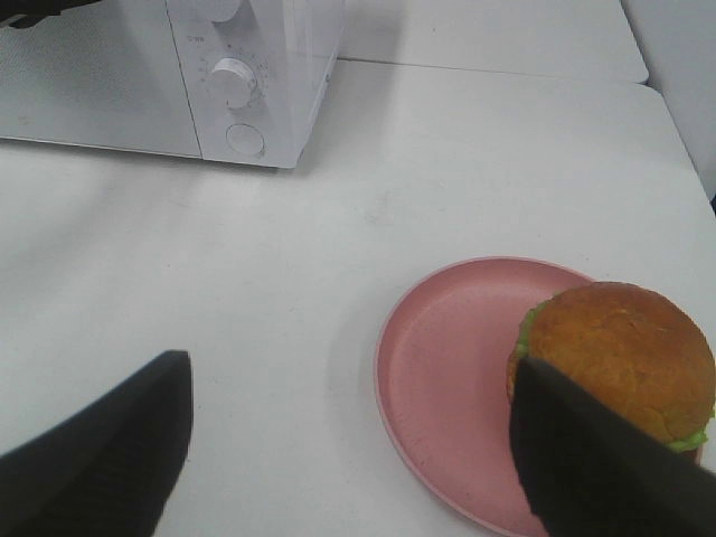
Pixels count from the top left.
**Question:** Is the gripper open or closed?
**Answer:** The gripper is open.

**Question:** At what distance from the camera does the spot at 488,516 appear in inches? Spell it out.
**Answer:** thirteen inches

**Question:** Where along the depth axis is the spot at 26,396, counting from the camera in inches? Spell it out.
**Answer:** fifteen inches

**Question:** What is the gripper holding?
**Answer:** Nothing, it looks empty

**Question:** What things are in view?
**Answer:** Burger, pink plate, white surface, grey appliance with knobs, dark gripper fingers

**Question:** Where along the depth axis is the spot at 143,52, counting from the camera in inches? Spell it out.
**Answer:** eighteen inches

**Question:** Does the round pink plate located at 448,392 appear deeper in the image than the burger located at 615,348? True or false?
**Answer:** true

